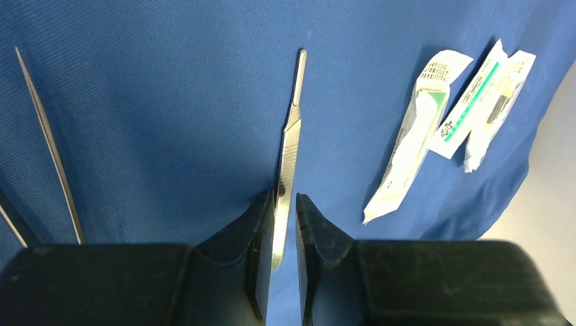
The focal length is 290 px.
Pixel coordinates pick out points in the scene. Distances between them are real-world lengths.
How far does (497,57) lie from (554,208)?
1.409ft

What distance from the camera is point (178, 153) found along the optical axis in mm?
105

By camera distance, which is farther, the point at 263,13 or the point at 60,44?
the point at 263,13

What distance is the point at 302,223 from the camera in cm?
10.3

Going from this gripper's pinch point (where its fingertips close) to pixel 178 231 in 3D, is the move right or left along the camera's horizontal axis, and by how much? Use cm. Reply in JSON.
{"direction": "left", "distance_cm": 4.3}

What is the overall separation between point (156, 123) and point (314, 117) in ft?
0.234

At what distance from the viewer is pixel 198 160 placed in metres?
0.112

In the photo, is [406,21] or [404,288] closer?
[404,288]

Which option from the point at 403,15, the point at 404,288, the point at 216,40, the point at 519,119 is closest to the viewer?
the point at 404,288

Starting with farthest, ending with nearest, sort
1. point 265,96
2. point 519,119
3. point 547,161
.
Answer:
point 547,161
point 519,119
point 265,96

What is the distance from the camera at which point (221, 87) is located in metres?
0.103

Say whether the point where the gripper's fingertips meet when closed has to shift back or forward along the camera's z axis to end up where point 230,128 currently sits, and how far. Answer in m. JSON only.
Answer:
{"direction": "back", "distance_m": 0.036}

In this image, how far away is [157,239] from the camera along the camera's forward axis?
0.117 m

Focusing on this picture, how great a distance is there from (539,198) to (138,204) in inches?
25.26

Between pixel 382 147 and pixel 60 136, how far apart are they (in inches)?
6.64

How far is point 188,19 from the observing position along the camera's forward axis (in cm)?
8.6

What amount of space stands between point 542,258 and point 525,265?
0.690 m

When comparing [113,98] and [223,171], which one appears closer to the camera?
[113,98]

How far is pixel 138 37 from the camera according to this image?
8.0cm

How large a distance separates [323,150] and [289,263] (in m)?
0.081

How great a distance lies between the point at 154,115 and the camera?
0.307 ft

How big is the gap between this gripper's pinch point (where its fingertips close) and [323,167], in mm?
31

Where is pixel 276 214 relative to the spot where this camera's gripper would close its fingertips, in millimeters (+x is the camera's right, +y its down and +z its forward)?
(-4, 8, 6)

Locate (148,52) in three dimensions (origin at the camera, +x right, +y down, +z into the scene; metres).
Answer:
(-0.040, -0.032, 0.084)

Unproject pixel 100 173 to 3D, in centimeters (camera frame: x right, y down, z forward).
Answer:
(-6.0, 0.3, 9.3)

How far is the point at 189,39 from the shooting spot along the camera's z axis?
0.291 feet

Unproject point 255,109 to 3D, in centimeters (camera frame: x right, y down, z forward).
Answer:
(-1.3, -2.2, 11.7)
